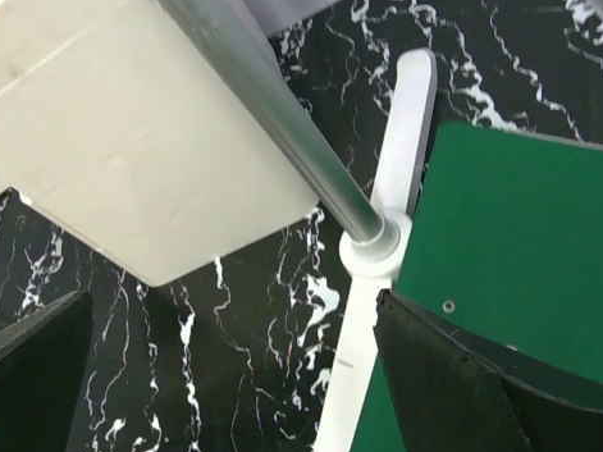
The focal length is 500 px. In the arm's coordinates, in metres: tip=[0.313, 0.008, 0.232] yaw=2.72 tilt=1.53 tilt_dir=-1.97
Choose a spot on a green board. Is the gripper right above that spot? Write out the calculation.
Green board: at (539, 246)
Spot straight below the gripper: (377, 427)
Error right in the image ~ 0.097 m
Error up in the image ~ 0.076 m
Image right, in the arm's axes = (cos(yaw), sin(yaw)) = (cos(2.72), sin(2.72)) = (-0.912, 0.409)
Image up, in the arm's axes = (-sin(yaw), cos(yaw)) = (-0.409, -0.912)
Move = error right * image right + error up * image up = 0.097 * (-0.912, 0.409) + 0.076 * (-0.409, -0.912) = (-0.120, -0.030) m
Goal = tip + move = (0.313, 0.008) + (-0.120, -0.030) = (0.193, -0.022) m
Distance to move = sqrt((-0.120)**2 + (-0.030)**2) = 0.124 m
Lined up (within 0.02 m)? 0.124 >= 0.02, so no
